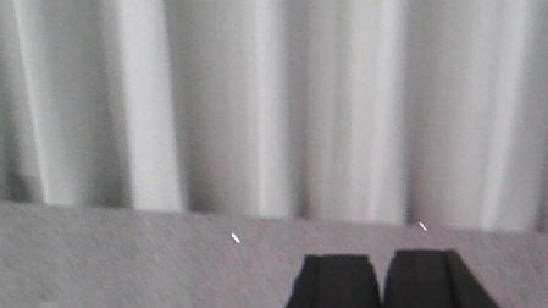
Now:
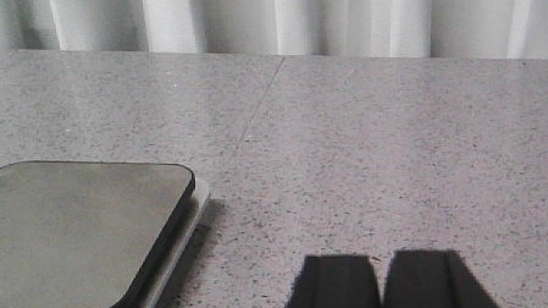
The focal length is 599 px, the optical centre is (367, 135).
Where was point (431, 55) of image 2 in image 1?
[408, 222]
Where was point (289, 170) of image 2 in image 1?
out of view
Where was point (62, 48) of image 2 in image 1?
[46, 201]
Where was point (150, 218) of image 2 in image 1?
out of view
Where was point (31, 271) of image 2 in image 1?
out of view
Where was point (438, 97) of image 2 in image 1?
hidden
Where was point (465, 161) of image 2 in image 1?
out of view
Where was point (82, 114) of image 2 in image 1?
[61, 294]
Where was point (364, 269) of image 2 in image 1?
on the gripper
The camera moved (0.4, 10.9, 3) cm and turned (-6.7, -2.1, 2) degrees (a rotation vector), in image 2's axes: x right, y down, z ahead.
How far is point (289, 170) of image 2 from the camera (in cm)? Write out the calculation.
Same point in image 1: out of view, so can't triangulate
Estimated depth ≈ 47.2 cm
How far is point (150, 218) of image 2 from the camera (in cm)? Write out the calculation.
Same point in image 1: out of view, so can't triangulate
Estimated depth ≈ 35.4 cm
